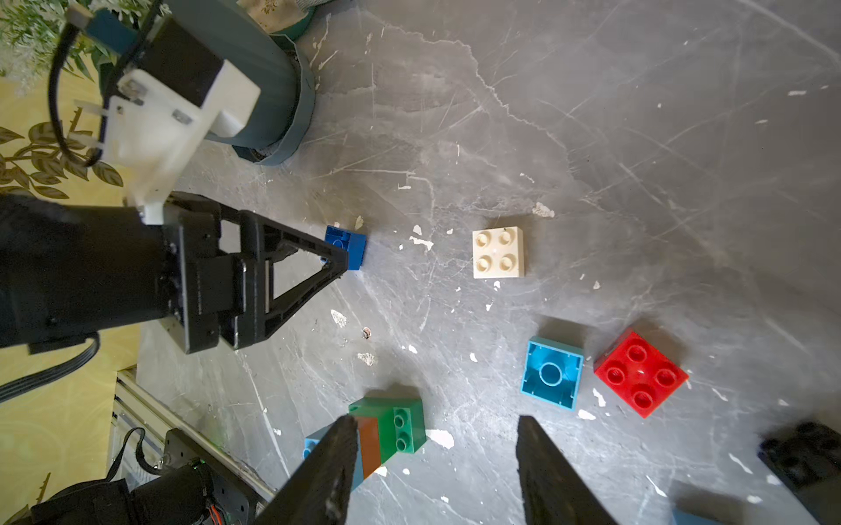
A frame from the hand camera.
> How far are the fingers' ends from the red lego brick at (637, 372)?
around 134 mm
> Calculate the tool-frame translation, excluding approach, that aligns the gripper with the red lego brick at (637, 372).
114 mm right, 36 mm down
